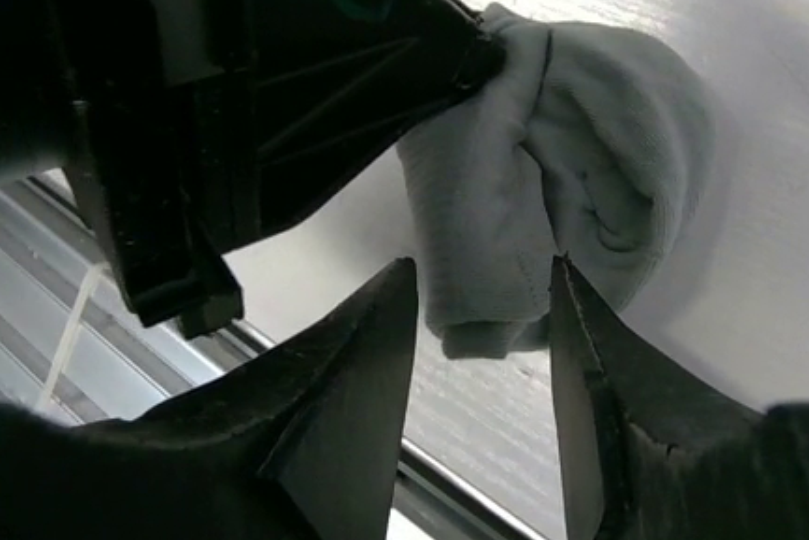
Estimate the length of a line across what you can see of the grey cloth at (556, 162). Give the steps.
True size ≈ 8.8 cm
Opposite edges: (441, 339), (641, 34)
Size in the image = √((641 - 441)² + (339 - 34)²) = 365 px
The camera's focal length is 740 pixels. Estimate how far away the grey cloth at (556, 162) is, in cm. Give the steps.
Depth = focal length × true size / size in the image = 740 × 8.8 / 365 = 17.8 cm
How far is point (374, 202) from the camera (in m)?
0.213
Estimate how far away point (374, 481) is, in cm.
11.3
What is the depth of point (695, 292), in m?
0.173
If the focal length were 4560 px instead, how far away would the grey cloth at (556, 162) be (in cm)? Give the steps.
Depth = focal length × true size / size in the image = 4560 × 8.8 / 365 = 109.9 cm
